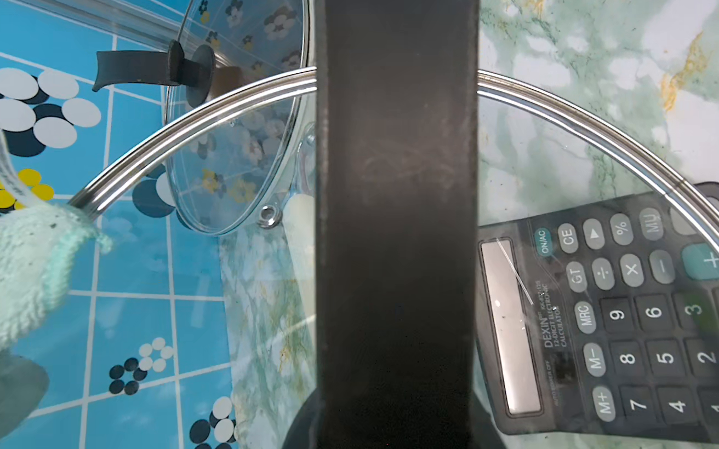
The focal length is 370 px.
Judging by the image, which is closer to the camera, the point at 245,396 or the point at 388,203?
the point at 388,203

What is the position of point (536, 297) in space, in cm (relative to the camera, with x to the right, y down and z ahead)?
(11.2, 4.2, 22.7)

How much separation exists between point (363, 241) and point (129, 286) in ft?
1.735

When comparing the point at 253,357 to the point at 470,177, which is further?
the point at 253,357

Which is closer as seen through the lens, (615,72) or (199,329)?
(615,72)

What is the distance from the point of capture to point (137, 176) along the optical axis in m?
0.144

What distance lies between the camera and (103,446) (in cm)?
44.3

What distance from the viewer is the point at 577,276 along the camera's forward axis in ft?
0.693

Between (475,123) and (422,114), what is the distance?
1.1cm

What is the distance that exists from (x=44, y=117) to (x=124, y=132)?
0.085m

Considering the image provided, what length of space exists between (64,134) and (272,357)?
1.260 feet

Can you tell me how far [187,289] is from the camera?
1.807ft

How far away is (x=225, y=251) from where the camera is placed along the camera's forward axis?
569mm

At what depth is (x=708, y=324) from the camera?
0.174 metres

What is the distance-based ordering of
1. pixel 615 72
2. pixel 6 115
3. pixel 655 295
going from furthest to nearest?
pixel 6 115 → pixel 615 72 → pixel 655 295

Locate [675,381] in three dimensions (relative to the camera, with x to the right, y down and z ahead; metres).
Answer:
(0.163, 0.076, 0.182)

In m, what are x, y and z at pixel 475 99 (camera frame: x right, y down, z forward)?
(0.023, -0.023, 0.070)

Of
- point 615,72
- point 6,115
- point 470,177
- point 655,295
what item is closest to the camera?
point 470,177

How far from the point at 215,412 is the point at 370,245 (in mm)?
543

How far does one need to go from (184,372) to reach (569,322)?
0.483 m

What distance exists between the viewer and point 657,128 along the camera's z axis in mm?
202

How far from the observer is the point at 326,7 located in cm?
7.2

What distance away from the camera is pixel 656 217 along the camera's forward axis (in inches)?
7.44
